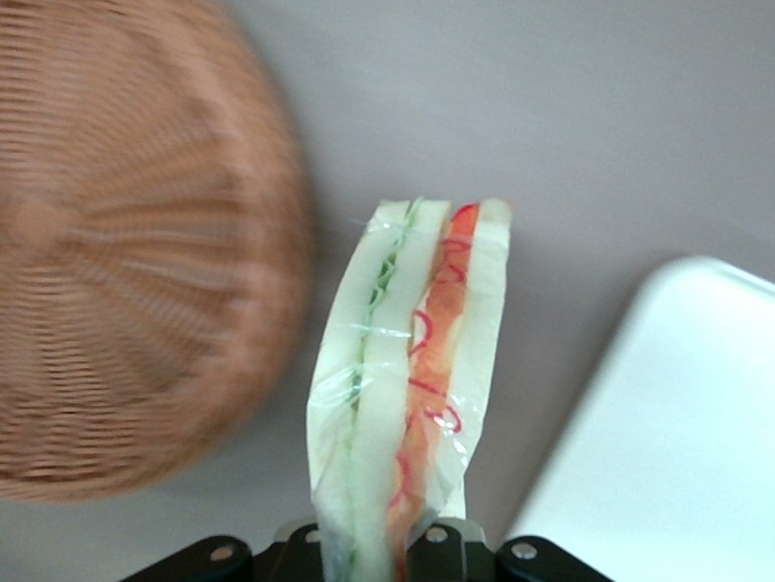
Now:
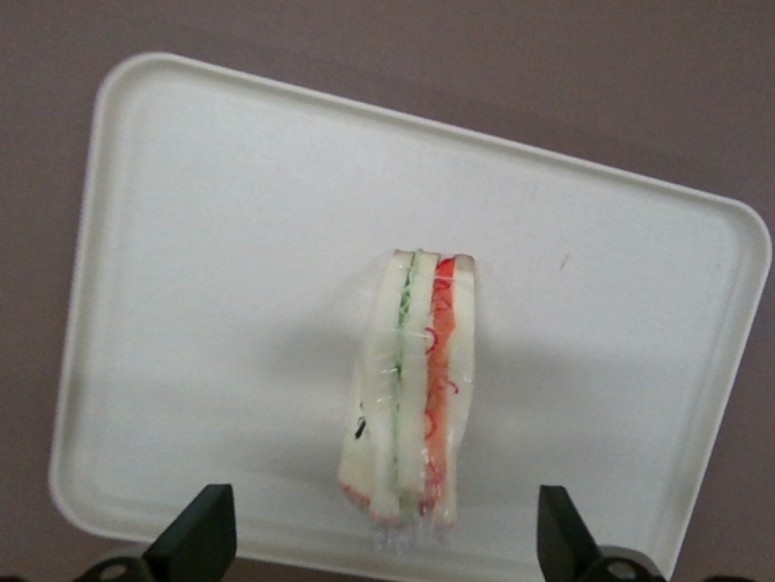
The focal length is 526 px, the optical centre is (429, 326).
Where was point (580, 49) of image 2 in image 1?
out of view
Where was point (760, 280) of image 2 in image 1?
out of view
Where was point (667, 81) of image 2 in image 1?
out of view
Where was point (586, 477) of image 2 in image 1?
out of view
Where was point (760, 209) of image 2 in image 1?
out of view
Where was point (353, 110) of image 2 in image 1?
out of view
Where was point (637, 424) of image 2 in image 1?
out of view
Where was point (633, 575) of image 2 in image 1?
on the gripper
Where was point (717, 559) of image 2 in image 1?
out of view
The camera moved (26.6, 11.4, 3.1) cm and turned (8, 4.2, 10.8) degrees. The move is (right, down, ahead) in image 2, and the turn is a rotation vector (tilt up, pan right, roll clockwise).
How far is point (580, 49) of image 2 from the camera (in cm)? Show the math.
Same point in image 1: out of view, so can't triangulate
Estimated depth: about 28.6 cm
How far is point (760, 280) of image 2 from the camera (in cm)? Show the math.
Same point in image 1: out of view, so can't triangulate
Estimated depth: about 31.1 cm
